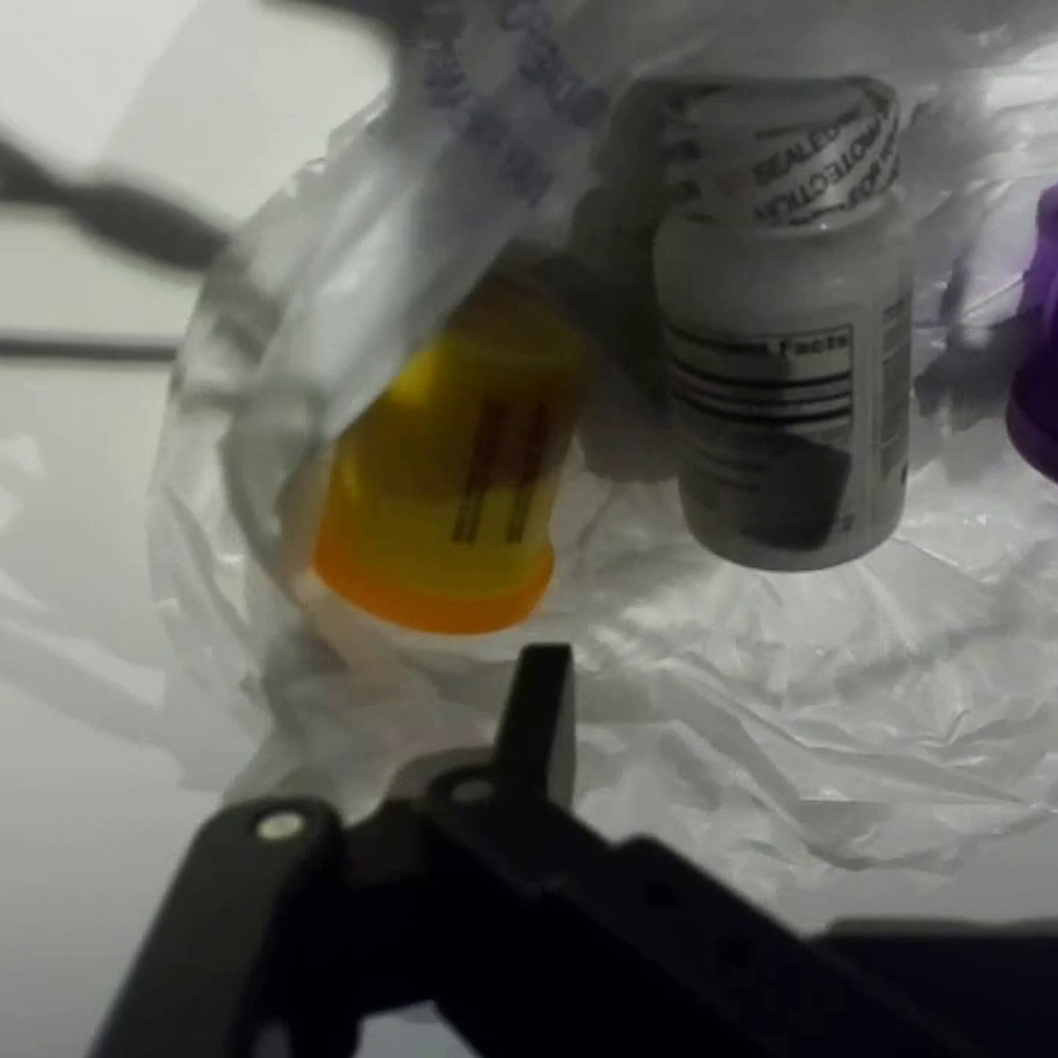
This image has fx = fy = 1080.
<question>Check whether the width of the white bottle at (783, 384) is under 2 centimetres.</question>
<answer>Nope</answer>
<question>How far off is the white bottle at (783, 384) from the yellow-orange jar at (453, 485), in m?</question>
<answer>About 0.062 metres</answer>
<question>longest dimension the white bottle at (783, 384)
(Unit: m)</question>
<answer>About 0.090 metres</answer>
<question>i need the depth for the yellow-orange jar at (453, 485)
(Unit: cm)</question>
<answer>About 19.6 centimetres</answer>
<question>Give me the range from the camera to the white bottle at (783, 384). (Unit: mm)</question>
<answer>About 183 millimetres</answer>
